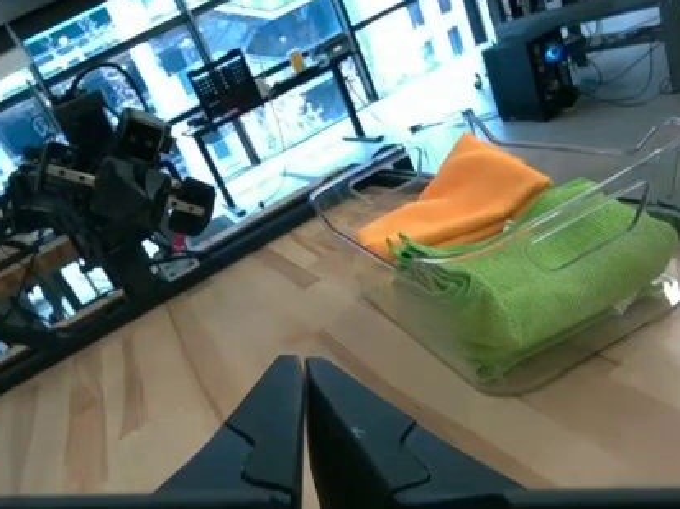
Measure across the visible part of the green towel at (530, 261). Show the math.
True span ≈ 12.3 cm
Endpoints: (445, 313), (625, 205)
Apparent span = √((625 − 445)² + (313 − 205)²) = 210 px
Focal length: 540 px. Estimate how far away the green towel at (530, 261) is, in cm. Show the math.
Distance = focal length × true span ÷ apparent span = 540 × 12.3 ÷ 210 = 31.6 cm
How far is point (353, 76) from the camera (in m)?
4.518
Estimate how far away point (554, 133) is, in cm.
318.4
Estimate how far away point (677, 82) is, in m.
3.011
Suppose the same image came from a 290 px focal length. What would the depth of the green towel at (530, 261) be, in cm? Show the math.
Distance = focal length × true span ÷ apparent span = 290 × 12.3 ÷ 210 = 17.0 cm
